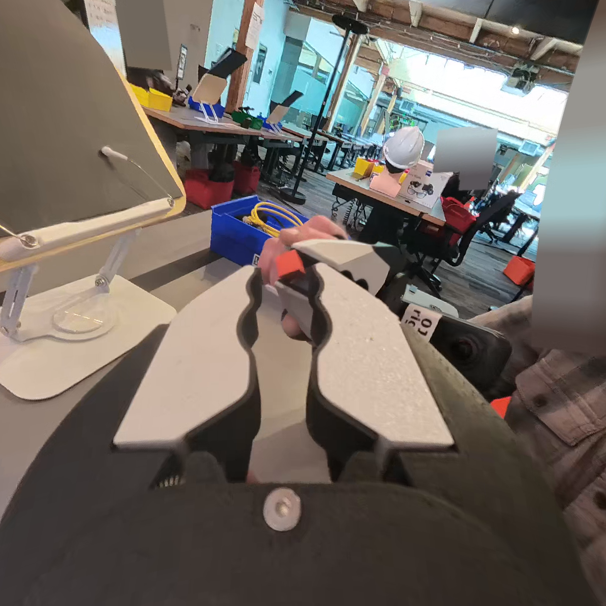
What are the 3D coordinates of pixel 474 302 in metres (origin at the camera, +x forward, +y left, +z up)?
(3.235, -1.710, 0.015)

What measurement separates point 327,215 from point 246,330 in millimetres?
4140

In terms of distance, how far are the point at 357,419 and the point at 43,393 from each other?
0.390m

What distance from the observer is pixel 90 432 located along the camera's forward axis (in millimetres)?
62

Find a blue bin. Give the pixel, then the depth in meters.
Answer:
(234, 231), 0.651 meters

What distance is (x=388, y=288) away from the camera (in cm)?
23.1

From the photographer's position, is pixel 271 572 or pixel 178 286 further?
pixel 178 286

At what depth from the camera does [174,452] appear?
0.200 ft

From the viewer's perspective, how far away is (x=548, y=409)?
0.343 m

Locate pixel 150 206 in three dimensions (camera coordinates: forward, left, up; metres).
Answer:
(0.368, 0.189, 0.120)

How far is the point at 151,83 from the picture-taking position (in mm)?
2345

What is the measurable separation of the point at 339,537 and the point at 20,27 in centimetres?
52.0

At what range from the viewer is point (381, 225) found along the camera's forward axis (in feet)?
8.810

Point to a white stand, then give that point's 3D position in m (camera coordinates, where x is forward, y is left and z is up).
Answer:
(54,327), at (0.382, 0.320, -0.031)

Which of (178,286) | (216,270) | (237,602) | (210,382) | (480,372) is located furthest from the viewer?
(216,270)

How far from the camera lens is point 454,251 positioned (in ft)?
8.370

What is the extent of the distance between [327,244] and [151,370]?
104mm

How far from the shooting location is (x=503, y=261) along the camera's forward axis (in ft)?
16.967

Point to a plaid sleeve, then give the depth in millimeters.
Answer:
[575,404], 323 millimeters

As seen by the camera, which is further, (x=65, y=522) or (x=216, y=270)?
(x=216, y=270)
